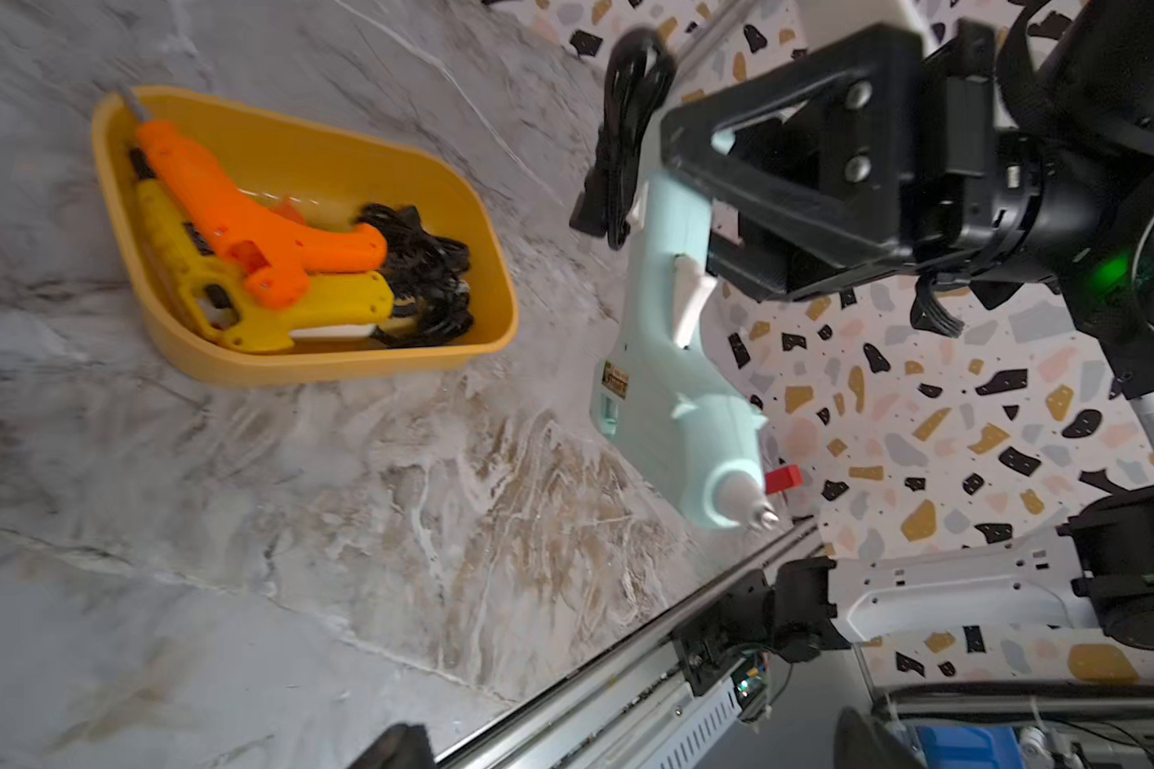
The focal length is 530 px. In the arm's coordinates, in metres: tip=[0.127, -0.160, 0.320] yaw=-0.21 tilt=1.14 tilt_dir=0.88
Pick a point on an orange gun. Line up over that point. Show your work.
Orange gun: pixel (249, 235)
Spot straight below the gripper: (232, 735)
Offset right in the picture ≈ -0.075 m, ignoring height (the point only appears right of the landing spot because of the viewpoint)
Offset up in the picture ≈ 0.236 m
Picture right, in the arm's axes = (cos(yaw), sin(yaw)) = (cos(-0.21), sin(-0.21)) = (0.978, -0.208)
Picture up, in the arm's axes = (-sin(yaw), cos(yaw)) = (0.208, 0.978)
Move = offset right × picture right + offset up × picture up = -0.075 × (0.978, -0.208) + 0.236 × (0.208, 0.978) = (-0.024, 0.246) m
Goal = tip + move = (0.127, -0.160) + (-0.024, 0.246) = (0.103, 0.086) m
Length of the move = √((-0.024)² + 0.246²) = 0.247 m
Lined up before moving (within 0.02 m)? 0.247 ≥ 0.02, so no
